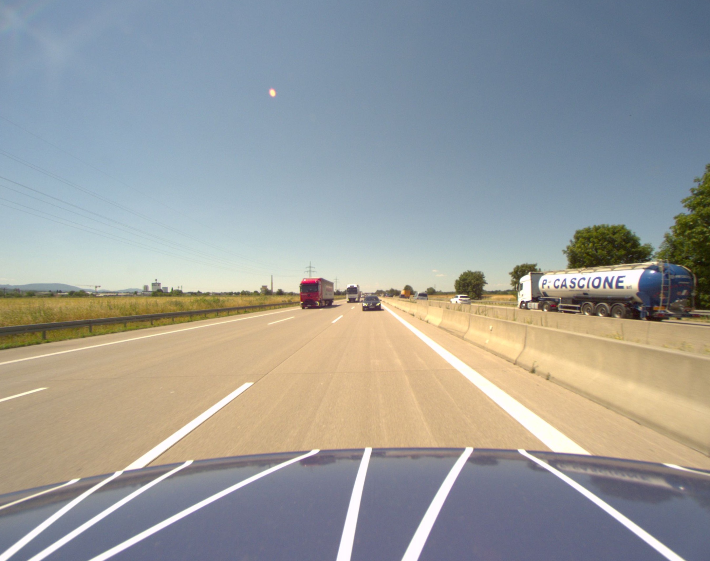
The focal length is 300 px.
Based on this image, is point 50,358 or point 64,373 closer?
point 64,373

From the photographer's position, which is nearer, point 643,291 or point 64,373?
point 64,373

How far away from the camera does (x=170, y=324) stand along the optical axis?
1974 centimetres

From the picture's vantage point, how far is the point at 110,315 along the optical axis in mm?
19074

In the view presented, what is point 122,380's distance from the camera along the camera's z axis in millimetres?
6484

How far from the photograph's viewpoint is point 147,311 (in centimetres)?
2246

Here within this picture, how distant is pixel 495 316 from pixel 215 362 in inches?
428

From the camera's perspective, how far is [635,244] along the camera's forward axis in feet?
99.1

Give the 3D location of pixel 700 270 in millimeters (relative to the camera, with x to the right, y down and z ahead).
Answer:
(17080, -494, 13959)

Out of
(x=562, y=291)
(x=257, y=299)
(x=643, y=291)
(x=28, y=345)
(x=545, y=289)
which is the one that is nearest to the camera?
(x=28, y=345)

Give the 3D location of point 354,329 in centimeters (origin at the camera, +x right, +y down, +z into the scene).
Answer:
(0, 238, 1425)

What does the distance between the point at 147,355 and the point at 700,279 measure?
939 inches

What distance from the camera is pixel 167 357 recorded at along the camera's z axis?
8.94 m

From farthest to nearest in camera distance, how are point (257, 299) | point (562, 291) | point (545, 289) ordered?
1. point (257, 299)
2. point (545, 289)
3. point (562, 291)

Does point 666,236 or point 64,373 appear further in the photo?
point 666,236

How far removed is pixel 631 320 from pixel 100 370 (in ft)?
81.4

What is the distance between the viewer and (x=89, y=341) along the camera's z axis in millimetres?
13156

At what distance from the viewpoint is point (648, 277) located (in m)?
16.3

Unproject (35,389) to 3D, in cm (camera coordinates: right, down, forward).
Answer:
(-623, 216, 602)

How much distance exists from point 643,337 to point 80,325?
20.4 metres

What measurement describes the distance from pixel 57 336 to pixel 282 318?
38.6 feet

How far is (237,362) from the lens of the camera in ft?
25.8

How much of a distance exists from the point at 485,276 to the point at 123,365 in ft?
259
